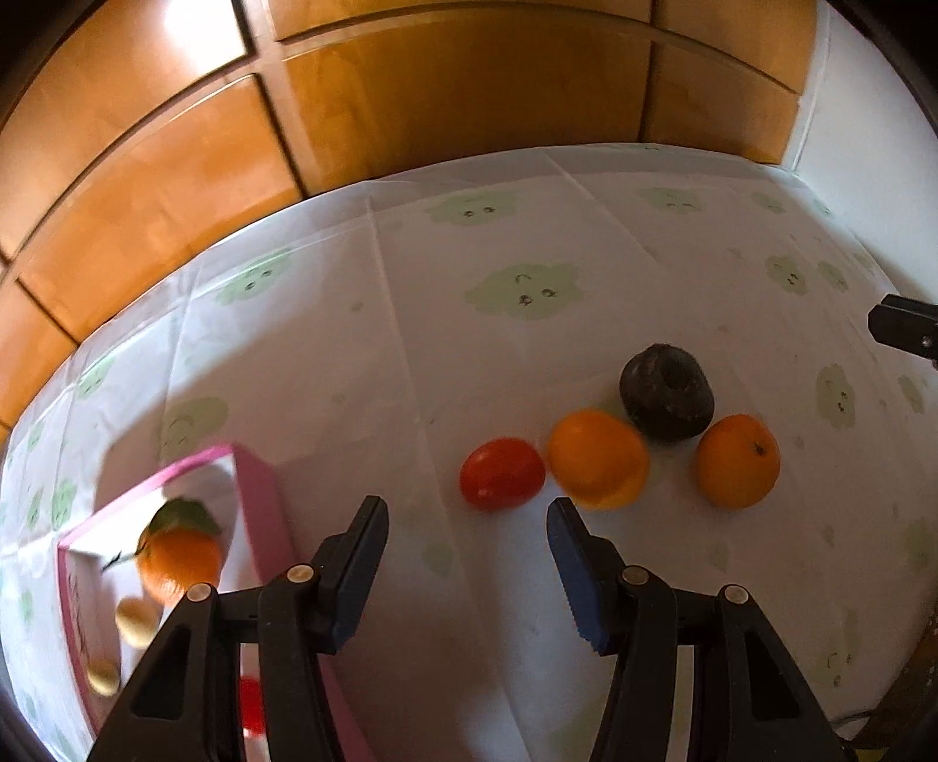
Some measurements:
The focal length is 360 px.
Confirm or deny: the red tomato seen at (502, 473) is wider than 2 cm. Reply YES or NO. YES
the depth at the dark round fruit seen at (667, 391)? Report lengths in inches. 5.2
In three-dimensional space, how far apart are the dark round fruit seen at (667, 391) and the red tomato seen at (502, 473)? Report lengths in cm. 7.6
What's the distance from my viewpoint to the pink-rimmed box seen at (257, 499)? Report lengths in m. 0.118
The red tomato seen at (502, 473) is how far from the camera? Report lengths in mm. 123
